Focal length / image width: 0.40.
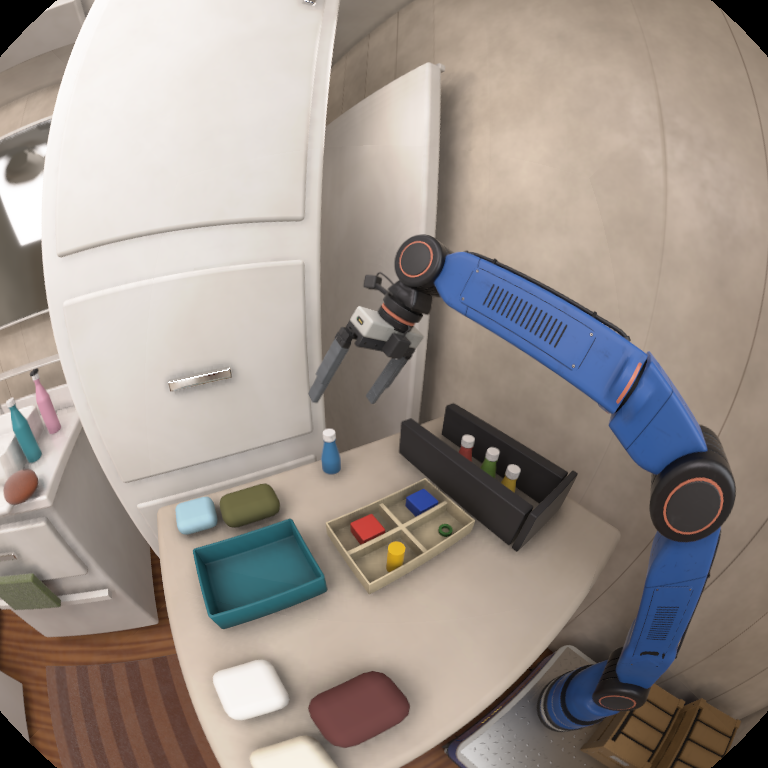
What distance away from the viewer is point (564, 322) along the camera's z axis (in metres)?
0.302

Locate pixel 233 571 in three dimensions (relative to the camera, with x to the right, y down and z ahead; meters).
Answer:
(-0.242, 0.302, 0.383)

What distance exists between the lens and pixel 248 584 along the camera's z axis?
36.7 cm

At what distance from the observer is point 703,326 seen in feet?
1.180

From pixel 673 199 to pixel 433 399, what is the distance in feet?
3.324

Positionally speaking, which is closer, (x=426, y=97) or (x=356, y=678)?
(x=356, y=678)

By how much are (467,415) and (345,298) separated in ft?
2.540

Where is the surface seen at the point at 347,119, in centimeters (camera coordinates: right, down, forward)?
(-15.1, -109.7, 91.9)

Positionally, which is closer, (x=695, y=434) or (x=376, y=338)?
(x=695, y=434)

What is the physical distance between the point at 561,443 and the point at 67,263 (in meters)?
1.201

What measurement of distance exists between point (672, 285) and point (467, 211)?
62.1 centimetres

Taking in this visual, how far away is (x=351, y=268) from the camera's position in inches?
44.97

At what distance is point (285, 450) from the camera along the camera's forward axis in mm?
742

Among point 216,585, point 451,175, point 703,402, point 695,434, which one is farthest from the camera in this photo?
point 451,175

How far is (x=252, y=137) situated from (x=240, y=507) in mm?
691

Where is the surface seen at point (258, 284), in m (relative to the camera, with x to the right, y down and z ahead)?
(-0.249, -0.197, 0.547)

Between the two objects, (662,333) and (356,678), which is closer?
(356,678)

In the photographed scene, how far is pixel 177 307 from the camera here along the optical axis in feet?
1.536

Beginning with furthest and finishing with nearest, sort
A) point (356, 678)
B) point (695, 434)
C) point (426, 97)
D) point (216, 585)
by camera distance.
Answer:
point (426, 97), point (216, 585), point (356, 678), point (695, 434)

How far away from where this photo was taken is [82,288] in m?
0.340

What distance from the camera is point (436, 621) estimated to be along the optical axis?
1.118ft

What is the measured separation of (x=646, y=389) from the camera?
0.780 ft

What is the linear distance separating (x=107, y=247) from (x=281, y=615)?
67.8cm
